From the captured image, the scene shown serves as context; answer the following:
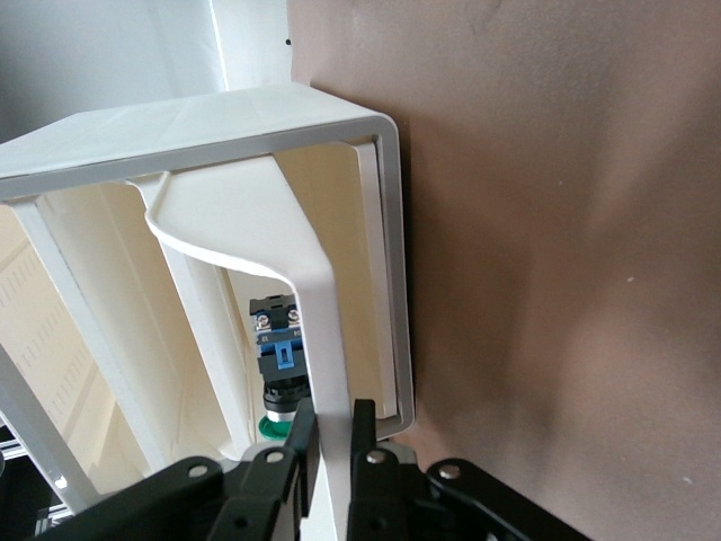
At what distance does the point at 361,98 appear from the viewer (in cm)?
36.5

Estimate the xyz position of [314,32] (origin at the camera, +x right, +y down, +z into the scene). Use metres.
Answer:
(-0.054, -0.266, 0.475)

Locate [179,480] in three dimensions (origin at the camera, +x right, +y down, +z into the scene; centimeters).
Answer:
(-4.5, 5.0, 10.5)

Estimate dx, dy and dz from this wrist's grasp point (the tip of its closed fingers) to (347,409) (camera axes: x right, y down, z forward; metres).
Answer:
(0.005, -0.017, -0.016)

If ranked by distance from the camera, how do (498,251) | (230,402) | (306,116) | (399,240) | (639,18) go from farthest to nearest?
(230,402) → (399,240) → (306,116) → (498,251) → (639,18)

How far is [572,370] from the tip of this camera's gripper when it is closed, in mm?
94

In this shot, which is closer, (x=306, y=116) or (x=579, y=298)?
(x=579, y=298)

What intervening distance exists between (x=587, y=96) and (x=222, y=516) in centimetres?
15.0

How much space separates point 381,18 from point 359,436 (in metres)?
0.27

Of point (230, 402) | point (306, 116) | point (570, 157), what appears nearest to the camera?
point (570, 157)

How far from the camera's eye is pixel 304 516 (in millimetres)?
131

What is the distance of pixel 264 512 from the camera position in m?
0.09

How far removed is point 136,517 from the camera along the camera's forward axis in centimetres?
9.3

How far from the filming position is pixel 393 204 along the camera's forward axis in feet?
0.97

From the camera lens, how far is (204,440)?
39.2cm

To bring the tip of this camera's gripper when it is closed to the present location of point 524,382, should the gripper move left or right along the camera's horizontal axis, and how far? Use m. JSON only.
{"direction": "right", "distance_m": 0.085}

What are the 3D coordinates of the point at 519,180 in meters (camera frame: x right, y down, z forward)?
(0.063, -0.038, 0.176)

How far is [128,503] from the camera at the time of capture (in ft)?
0.32

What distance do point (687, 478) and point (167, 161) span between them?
267 millimetres

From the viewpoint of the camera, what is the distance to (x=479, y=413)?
25.9 cm

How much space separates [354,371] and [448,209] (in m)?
0.22

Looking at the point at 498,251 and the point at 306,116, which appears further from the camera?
the point at 306,116

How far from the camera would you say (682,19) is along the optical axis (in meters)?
0.10

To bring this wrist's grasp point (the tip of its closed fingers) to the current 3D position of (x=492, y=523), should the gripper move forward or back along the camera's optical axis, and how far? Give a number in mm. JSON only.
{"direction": "back", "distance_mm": 71}

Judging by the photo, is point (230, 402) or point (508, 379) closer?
point (508, 379)

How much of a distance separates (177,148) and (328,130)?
8.7 centimetres

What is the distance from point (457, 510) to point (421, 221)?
0.676 feet
